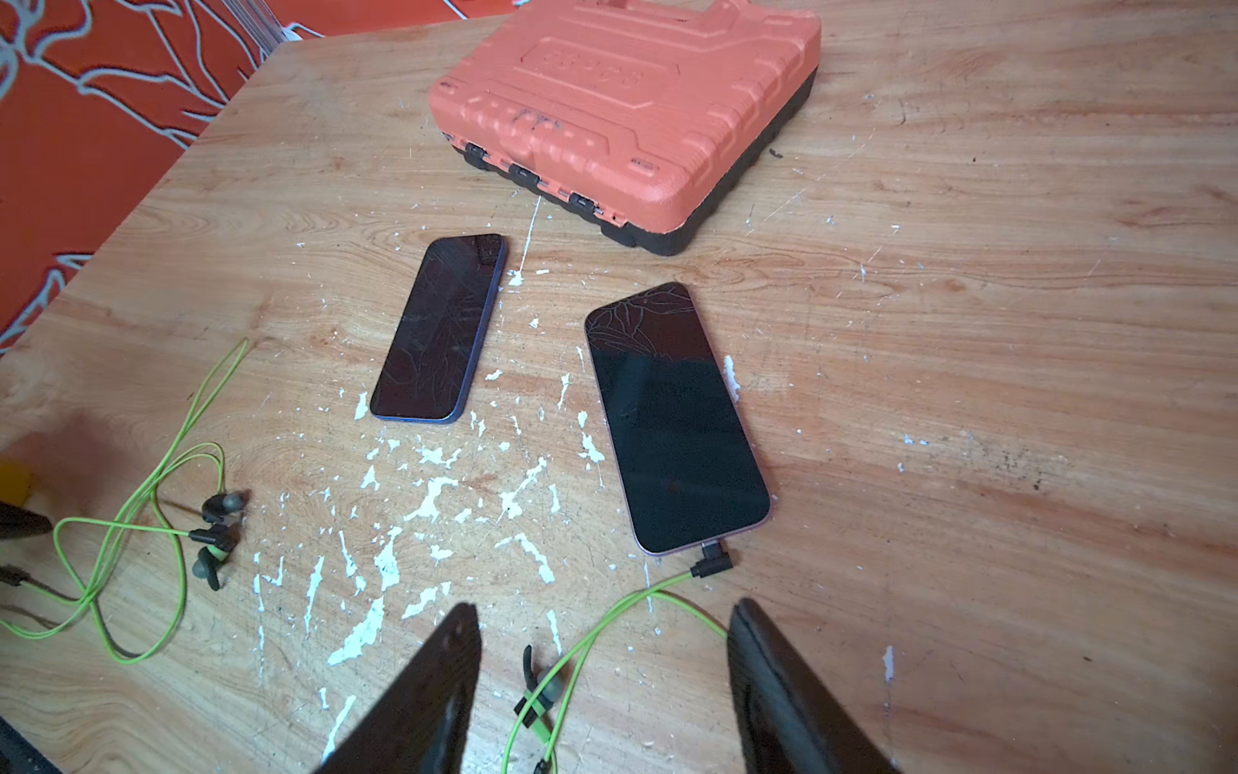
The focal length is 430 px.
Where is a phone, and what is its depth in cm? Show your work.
Pixel: (694, 485)
Opposite edges: (629, 296), (710, 540)
Apparent size = sqrt((710 - 629)^2 + (540 - 296)^2) = 257 px
True size: about 14.7 cm
Distance from the camera = focal length * true size / apparent size = 430 * 14.7 / 257 = 24.6 cm
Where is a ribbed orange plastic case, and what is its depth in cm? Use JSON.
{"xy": [621, 106], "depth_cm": 29.8}
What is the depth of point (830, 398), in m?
0.236
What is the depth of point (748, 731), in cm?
8.0
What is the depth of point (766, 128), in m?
0.303
